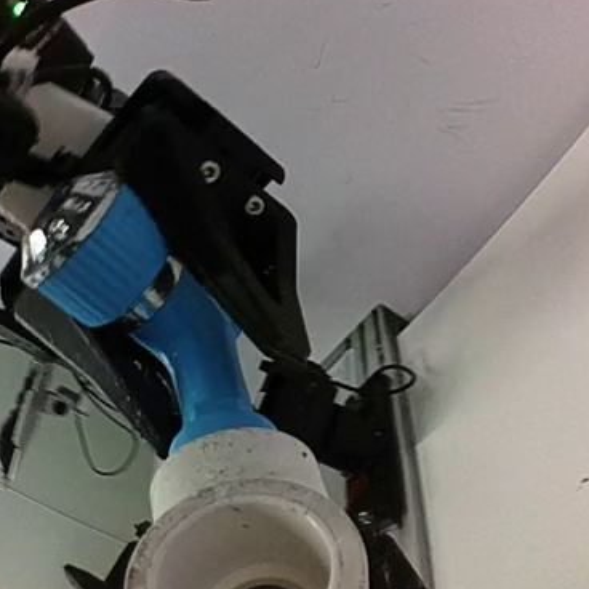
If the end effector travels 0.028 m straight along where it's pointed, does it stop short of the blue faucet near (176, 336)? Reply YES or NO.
YES.
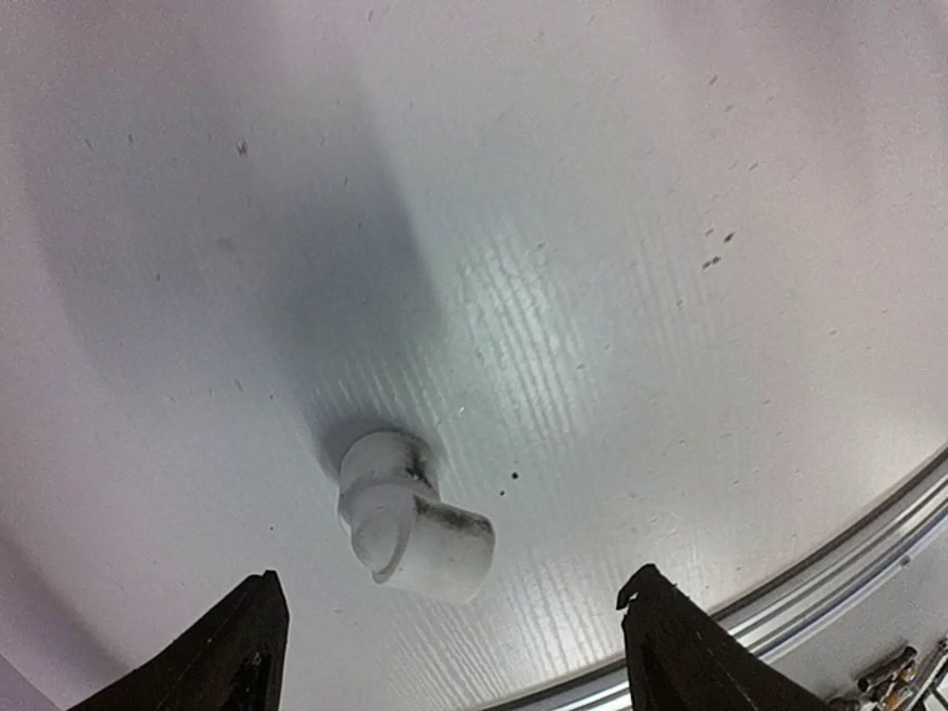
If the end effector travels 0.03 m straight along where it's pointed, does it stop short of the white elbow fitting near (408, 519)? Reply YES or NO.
YES.
